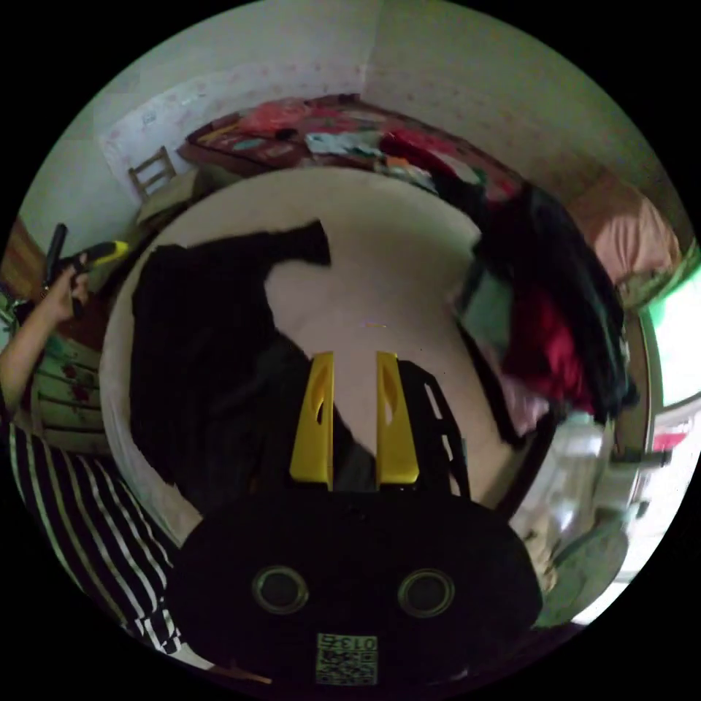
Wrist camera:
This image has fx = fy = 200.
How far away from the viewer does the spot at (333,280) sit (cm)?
~33.6 cm.
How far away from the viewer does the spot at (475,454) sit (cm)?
~28.5 cm.
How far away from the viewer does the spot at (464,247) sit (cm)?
~39.9 cm.
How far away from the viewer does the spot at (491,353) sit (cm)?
~29.4 cm.
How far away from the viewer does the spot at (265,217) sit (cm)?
~36.5 cm.
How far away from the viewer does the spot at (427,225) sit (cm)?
~40.4 cm.
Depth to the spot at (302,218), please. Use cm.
~37.1 cm.
